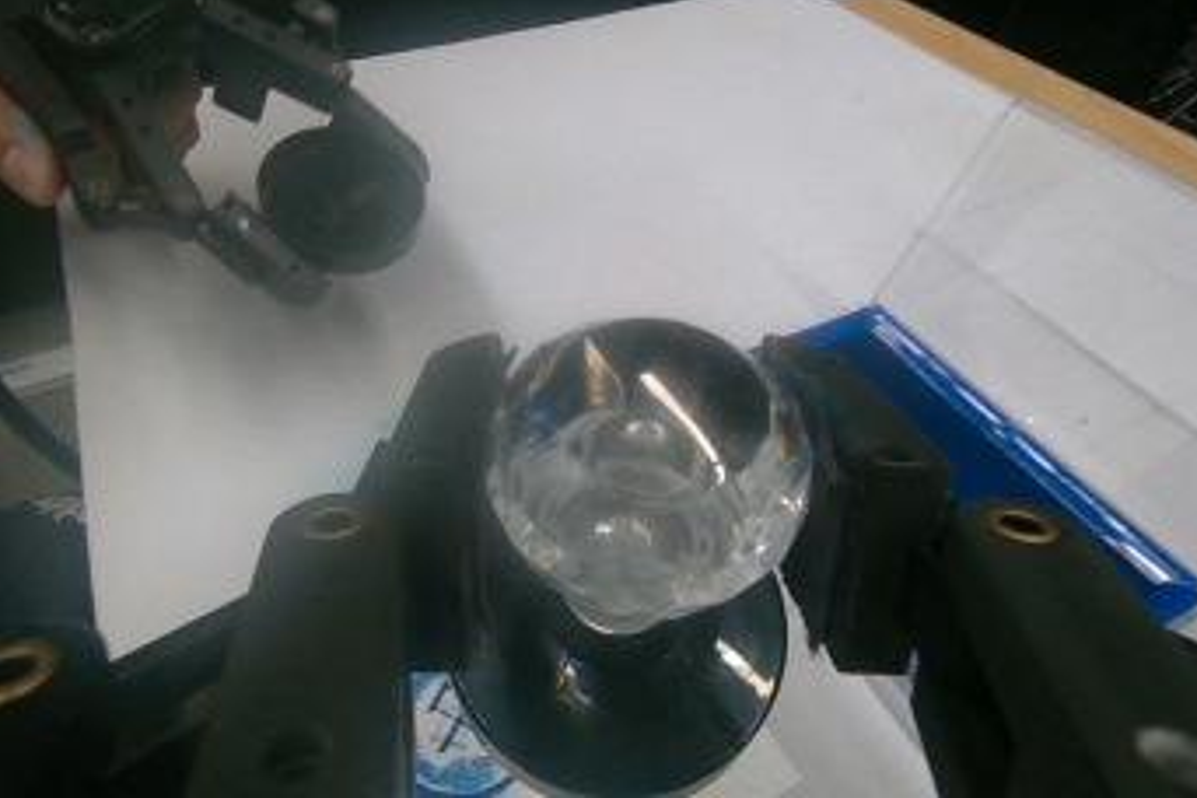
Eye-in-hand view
### I'd like to know the distance between the round stamp at (652,537) and the cap at (344,197). Answer in cm. Leave out the unit.
19.7

### Could you tell me the width of the cap at (344,197)? Answer in cm. Leave out the unit.
5.4

### the depth at the round stamp at (652,537)? Answer in cm. Leave out the unit.
7.9

### What depth would a depth sensor at the camera report for the cap at (344,197)? Answer in cm. Leave out the unit.
24.3

